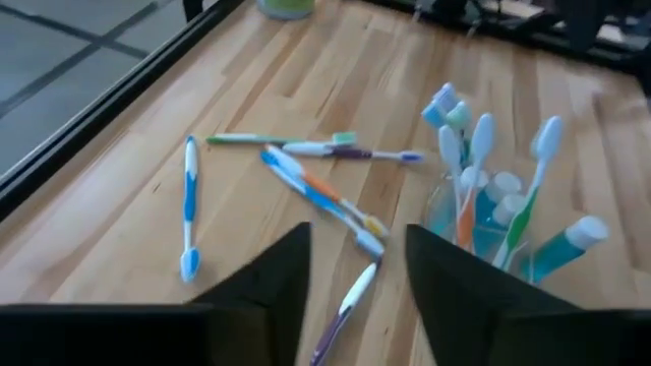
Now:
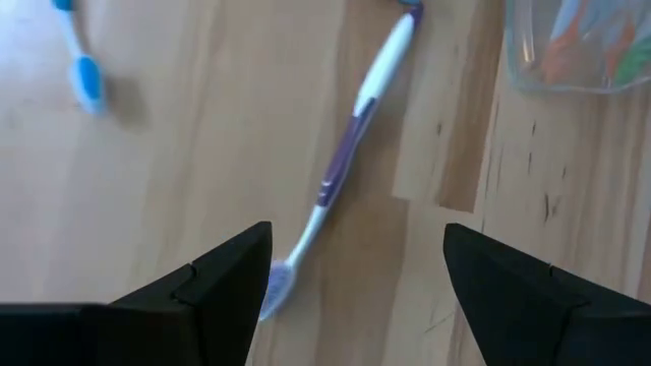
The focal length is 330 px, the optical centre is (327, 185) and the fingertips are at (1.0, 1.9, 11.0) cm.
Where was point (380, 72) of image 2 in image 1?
[355, 293]
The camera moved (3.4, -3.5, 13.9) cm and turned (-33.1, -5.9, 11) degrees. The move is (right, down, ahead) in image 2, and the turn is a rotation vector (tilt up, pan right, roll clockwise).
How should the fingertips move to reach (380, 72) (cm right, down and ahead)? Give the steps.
Match in image 1: (355, 293)
Lens distortion: small, but the parallax is too slight for a reliable depth
Depth ≈ 17.7 cm
Right of the camera = (x - centre x) * depth / focal length = (380 - 327) * 17.7 / 330 = 2.8 cm
Down from the camera = (y - centre y) * depth / focal length = (72 - 185) * 17.7 / 330 = -6.1 cm
From the fingertips = (right, down, depth) - fingertips = (2.8, -6.1, 17.7) - (1.0, 1.9, 11.0) = (1.8, -8.0, 6.7) cm
Between the fingers? no
